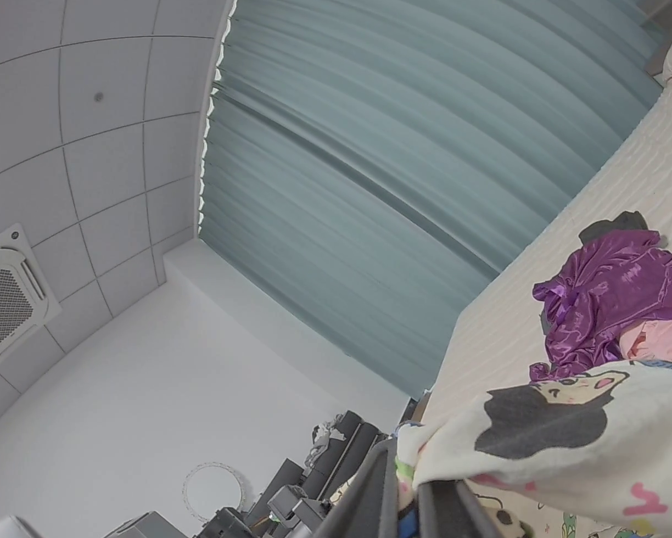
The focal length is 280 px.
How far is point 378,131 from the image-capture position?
1577 mm

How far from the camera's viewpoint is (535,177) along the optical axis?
3.940 feet

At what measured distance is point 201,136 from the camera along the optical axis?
237.8 cm

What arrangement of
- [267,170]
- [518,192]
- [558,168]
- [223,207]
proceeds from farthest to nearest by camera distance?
[223,207]
[267,170]
[518,192]
[558,168]

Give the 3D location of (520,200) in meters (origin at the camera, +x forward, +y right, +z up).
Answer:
(1.298, 0.963, 0.392)

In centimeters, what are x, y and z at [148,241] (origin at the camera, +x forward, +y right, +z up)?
(257.6, -181.3, 28.7)

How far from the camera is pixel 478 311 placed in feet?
4.139

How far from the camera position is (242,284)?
2920mm

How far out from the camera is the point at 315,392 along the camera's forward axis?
8.080 feet

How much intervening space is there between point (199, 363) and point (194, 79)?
2.409 m

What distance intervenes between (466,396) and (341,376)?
1.886 m

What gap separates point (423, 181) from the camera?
1.567 meters

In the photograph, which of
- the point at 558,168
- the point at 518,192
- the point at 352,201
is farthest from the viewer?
the point at 352,201

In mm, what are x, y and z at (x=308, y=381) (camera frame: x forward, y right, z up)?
(2440, -271, -991)

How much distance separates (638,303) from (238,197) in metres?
2.671

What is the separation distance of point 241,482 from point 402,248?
2.251 metres

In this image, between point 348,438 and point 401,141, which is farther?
point 348,438

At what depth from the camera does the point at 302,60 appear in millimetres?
1612

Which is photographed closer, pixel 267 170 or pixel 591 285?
pixel 591 285

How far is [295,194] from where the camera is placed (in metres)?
2.138

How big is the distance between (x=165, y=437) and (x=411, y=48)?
10.535 feet

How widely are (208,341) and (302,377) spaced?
41.48 inches
